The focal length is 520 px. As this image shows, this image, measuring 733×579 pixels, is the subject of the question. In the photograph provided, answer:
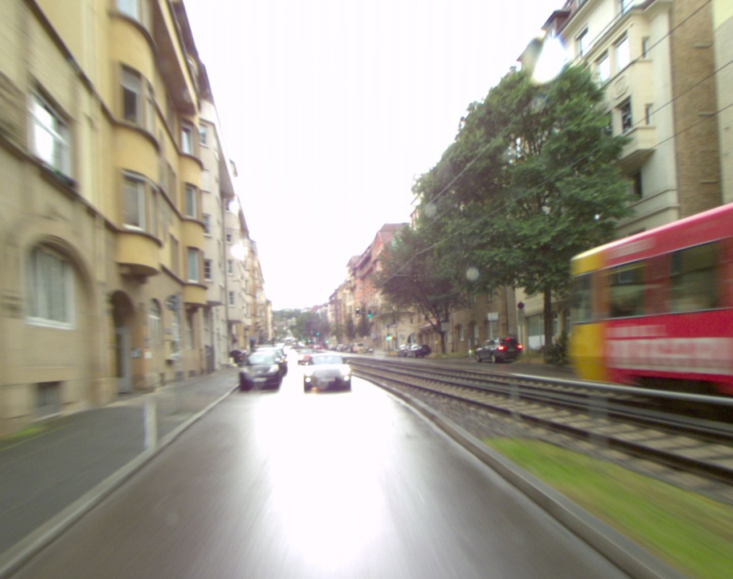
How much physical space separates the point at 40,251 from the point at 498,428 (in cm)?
977

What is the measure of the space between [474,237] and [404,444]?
19626 mm

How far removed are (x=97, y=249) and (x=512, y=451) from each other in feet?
36.7

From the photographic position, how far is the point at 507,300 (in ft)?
147

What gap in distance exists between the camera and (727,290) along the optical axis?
8923 mm

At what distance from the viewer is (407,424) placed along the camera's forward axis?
33.5ft

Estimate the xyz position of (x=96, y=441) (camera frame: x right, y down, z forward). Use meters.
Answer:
(-4.79, 2.67, 8.48)

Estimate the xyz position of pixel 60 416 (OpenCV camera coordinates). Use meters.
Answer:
(-6.54, 2.70, 10.23)

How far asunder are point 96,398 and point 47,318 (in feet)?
7.76

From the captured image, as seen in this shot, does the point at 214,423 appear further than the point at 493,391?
No

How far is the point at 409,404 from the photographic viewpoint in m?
13.1

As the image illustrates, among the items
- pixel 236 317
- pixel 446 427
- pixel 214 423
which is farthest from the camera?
pixel 236 317

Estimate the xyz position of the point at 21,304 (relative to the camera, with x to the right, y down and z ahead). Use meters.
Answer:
(-6.56, 0.27, 9.32)

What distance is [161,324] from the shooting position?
19.9 m

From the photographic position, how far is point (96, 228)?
43.0 ft

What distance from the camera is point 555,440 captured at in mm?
8553

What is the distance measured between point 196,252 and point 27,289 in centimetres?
1633

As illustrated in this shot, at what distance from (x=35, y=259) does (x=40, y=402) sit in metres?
3.17

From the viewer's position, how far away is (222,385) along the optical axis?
863 inches

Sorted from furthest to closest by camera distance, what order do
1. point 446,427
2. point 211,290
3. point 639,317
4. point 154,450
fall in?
1. point 211,290
2. point 639,317
3. point 446,427
4. point 154,450

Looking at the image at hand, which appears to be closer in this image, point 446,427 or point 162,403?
point 446,427

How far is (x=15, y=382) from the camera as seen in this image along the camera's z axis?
26.9 ft

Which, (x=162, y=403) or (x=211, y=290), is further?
(x=211, y=290)
